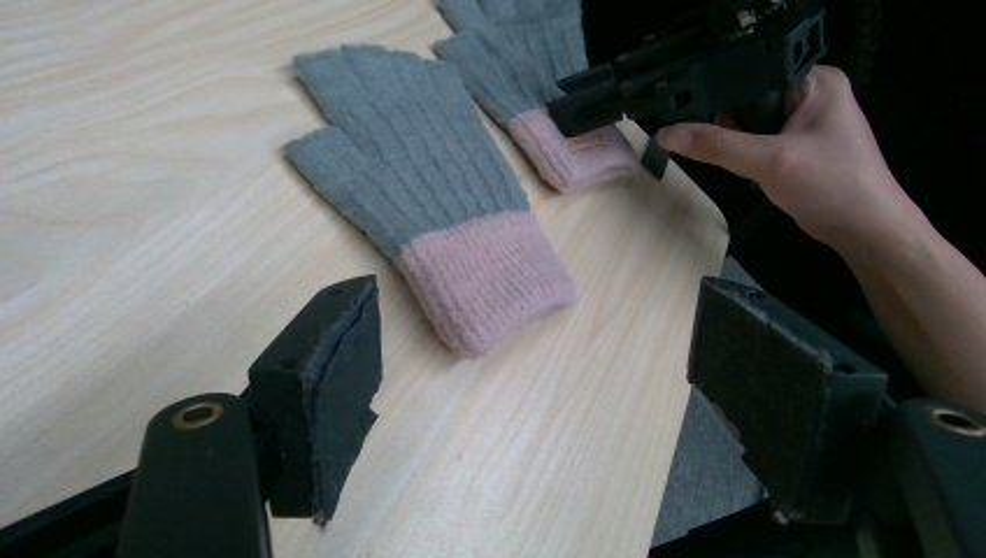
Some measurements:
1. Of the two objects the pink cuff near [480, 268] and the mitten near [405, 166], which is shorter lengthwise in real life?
pink cuff
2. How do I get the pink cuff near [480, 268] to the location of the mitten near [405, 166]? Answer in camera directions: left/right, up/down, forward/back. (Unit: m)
left by 0.033, up by 0.045, forward by 0.015
